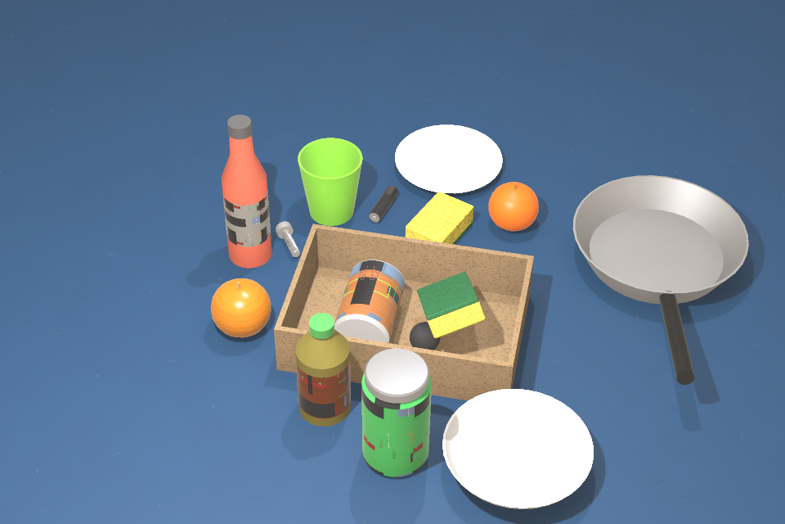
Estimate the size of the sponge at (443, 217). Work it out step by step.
Actual span ≈ 7.9 cm
Edges: (417, 213), (471, 222)
Span in pixels = √((471 - 417)² + (222 - 213)²) = 55 px
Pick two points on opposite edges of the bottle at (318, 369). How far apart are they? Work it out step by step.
Actual span ≈ 6.2 cm
Edges: (296, 370), (349, 368)
Span in pixels = √((349 - 296)² + (370 - 368)²) = 53 px
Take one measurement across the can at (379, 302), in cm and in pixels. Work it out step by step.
Actual span ≈ 7.2 cm
Edges: (344, 293), (398, 308)
Span in pixels = √((398 - 344)² + (308 - 293)²) = 56 px
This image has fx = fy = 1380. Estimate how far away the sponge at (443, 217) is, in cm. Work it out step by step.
Distance from the camera = focal length · actual span / span in pixels = 1380 · 7.9 / 55 = 198.2 cm
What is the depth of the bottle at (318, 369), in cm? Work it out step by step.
Distance from the camera = focal length · actual span / span in pixels = 1380 · 6.2 / 53 = 161.4 cm
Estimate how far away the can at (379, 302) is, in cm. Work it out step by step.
Distance from the camera = focal length · actual span / span in pixels = 1380 · 7.2 / 56 = 177.4 cm
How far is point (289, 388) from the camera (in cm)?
174.3
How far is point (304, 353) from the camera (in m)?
1.631
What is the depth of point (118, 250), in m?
1.923
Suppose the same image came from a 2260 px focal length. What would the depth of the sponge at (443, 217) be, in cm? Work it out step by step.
Distance from the camera = focal length · actual span / span in pixels = 2260 · 7.9 / 55 = 324.6 cm
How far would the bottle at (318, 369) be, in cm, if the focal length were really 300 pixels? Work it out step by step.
Distance from the camera = focal length · actual span / span in pixels = 300 · 6.2 / 53 = 35.1 cm
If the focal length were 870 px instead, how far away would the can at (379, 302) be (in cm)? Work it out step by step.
Distance from the camera = focal length · actual span / span in pixels = 870 · 7.2 / 56 = 111.9 cm
